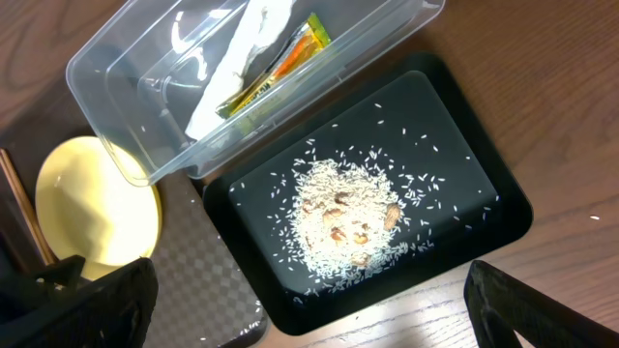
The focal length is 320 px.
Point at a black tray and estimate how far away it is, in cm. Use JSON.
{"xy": [418, 97], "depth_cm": 30.4}
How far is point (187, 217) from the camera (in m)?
0.382
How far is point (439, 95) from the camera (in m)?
0.299
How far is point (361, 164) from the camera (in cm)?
32.5
